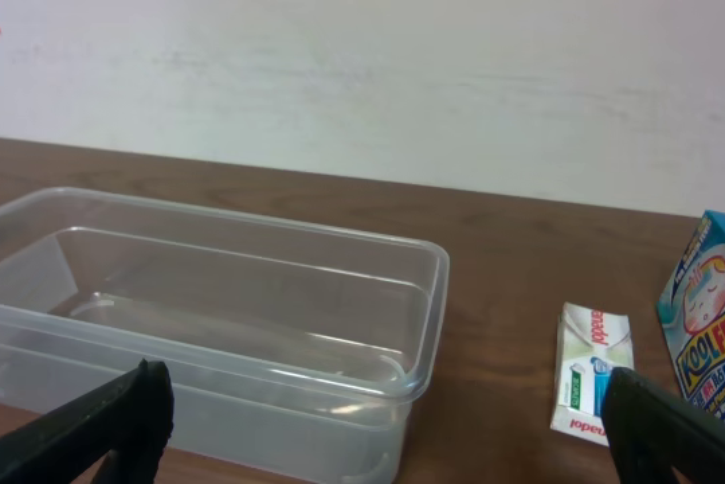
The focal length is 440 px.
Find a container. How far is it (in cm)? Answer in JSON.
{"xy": [285, 309], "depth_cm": 34.8}
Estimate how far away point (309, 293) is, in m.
0.334
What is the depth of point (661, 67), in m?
0.500
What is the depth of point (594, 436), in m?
0.271
